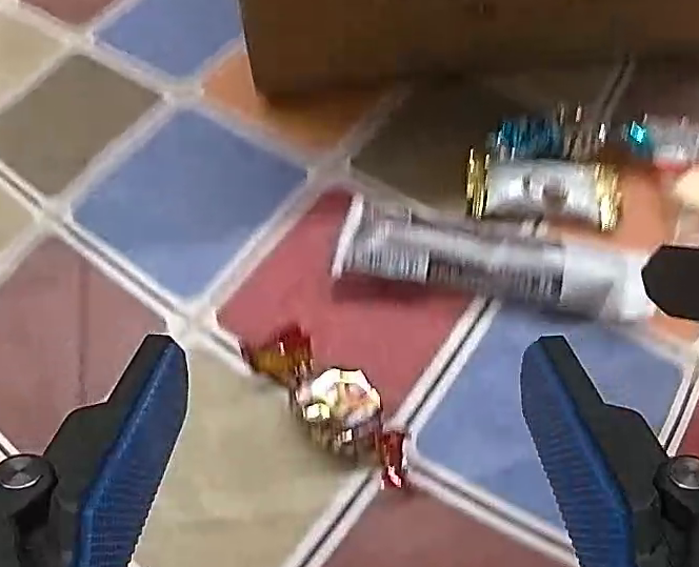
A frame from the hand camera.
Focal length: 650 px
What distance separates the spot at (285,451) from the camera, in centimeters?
Somewhere near 19.0 cm.

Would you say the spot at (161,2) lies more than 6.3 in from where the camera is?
Yes.

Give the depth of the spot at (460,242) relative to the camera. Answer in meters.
Looks like 0.204 m.

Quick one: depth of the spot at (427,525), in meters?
About 0.179 m.

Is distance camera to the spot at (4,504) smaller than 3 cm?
No.

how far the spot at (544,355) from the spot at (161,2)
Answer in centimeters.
Around 26.6 cm.

